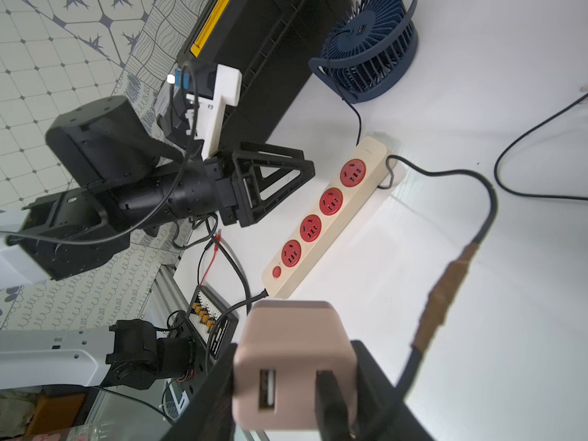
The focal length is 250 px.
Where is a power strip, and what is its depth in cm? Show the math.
Location: (351, 187)
Opposite edges: (310, 208), (341, 231)
Apparent size = √((341 - 310)² + (231 - 208)²) = 39 px
Real size ≈ 5.3 cm
Depth = focal length · real size / apparent size = 250 · 5.3 / 39 = 34.0 cm
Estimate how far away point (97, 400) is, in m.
0.715
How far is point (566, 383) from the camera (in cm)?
18.3
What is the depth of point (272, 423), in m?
0.076
